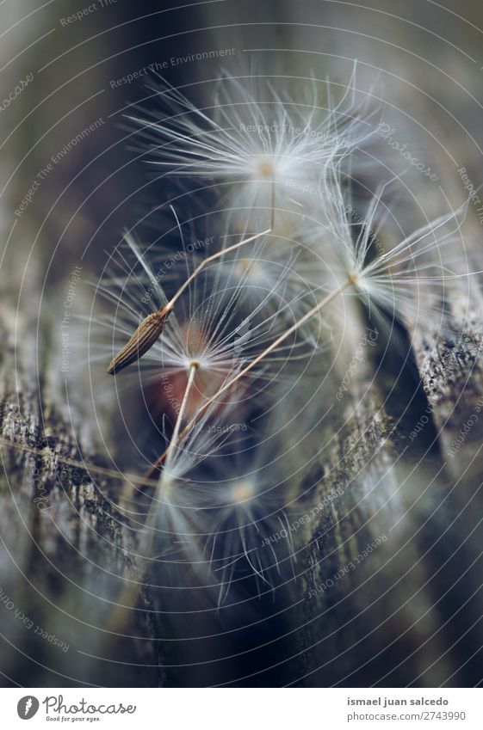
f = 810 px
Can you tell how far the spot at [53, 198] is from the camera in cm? 4.0cm.
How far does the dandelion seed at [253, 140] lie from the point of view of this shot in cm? 4.0cm.
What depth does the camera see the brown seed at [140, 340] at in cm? 4.0cm.
